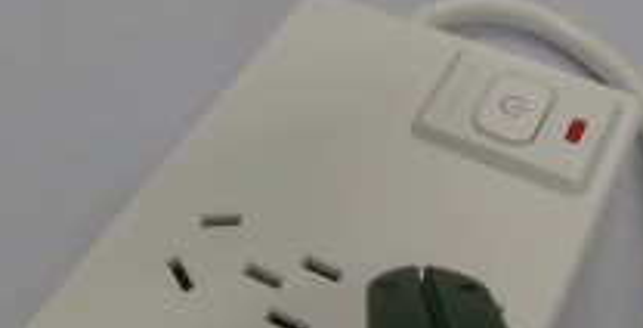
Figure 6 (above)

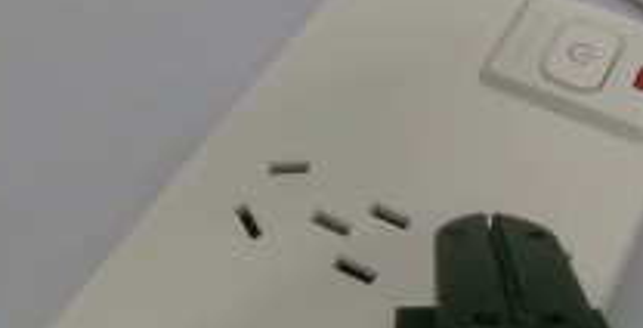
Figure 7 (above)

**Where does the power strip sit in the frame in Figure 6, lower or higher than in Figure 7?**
lower

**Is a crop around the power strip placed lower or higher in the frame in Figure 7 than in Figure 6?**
higher

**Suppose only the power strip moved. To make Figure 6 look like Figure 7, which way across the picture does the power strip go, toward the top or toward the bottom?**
toward the top

